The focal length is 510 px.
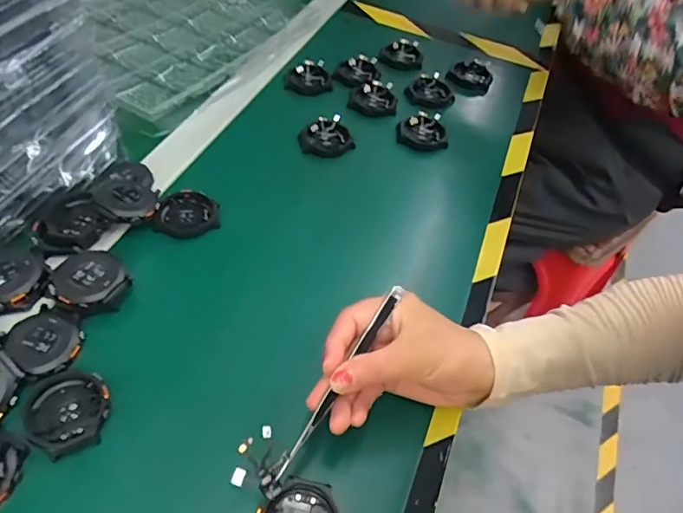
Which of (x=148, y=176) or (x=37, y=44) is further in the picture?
(x=148, y=176)

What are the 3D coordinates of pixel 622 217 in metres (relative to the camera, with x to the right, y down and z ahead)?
(0.472, -0.065, 0.856)

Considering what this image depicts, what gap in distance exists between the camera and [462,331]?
33.6cm

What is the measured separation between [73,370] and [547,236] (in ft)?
2.565

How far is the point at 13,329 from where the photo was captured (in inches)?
13.84

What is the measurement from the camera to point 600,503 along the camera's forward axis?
1110mm

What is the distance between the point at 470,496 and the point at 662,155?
2.432 feet

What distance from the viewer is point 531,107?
66.7 centimetres

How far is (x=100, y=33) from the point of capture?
663mm

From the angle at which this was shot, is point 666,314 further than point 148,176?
No

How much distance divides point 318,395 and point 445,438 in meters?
0.100

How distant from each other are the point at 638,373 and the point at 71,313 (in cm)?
41.5

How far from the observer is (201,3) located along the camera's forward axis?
728 mm

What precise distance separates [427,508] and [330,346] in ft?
0.385

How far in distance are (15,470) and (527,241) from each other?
83.8 cm

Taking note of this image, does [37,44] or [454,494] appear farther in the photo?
[454,494]

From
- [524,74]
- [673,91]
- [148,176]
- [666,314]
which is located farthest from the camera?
[524,74]

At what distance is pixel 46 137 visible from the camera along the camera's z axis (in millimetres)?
410

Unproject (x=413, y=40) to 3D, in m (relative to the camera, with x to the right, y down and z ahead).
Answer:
(0.100, -0.302, 0.714)

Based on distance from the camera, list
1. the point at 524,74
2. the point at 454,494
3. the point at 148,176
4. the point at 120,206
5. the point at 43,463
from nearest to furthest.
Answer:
the point at 43,463 → the point at 120,206 → the point at 148,176 → the point at 524,74 → the point at 454,494

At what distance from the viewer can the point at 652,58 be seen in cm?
55.6

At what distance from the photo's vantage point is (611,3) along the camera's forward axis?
56.0cm

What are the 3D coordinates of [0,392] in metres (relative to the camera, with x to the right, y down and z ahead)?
(-0.215, 0.085, 0.322)
